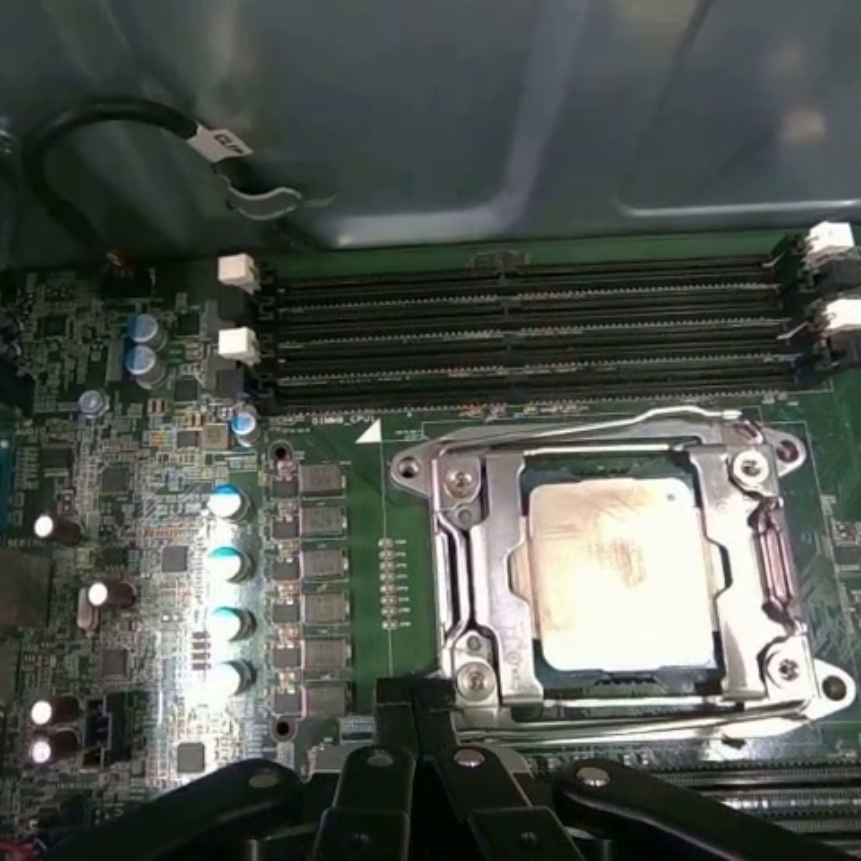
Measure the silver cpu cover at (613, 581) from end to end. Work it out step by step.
Physical span ≈ 8.2 cm
Endpoints: (440, 599), (791, 564)
Span in the image = √((791 - 440)² + (599 - 564)²) = 353 px
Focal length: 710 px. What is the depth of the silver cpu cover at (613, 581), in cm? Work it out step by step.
Depth = focal length × physical span / span in the image = 710 × 8.2 / 353 = 16.5 cm
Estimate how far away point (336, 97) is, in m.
0.15
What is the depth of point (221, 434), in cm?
18.2
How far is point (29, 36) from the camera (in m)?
0.13
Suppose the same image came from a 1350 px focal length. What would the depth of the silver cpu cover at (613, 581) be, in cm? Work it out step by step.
Depth = focal length × physical span / span in the image = 1350 × 8.2 / 353 = 31.4 cm
